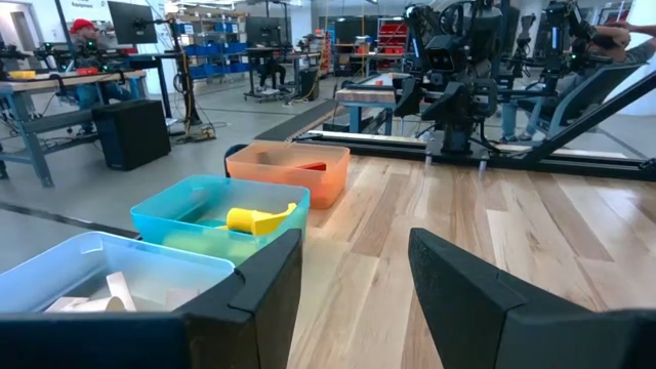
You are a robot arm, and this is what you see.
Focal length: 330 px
Q: Along the viewing direction, how far away is the point at x=504, y=49?
A: 52.1 centimeters.
Q: How far from the camera would you say the point at x=173, y=157 is?
A: 337.3 centimeters.
Q: Can you tell how far the point at x=480, y=322 is from the camera?
A: 6.7 centimeters.
Q: Next, the distance between the point at x=352, y=354 and the point at x=75, y=294.
A: 27.4 centimeters.
Q: Quick one: depth of the point at x=89, y=211?
A: 233.6 centimeters.
Q: Find the distance between the point at x=43, y=258 and the camera.
A: 29.6 centimeters.
Q: Can you measure the point at x=89, y=211 to the point at x=173, y=157?
A: 114.8 centimeters.
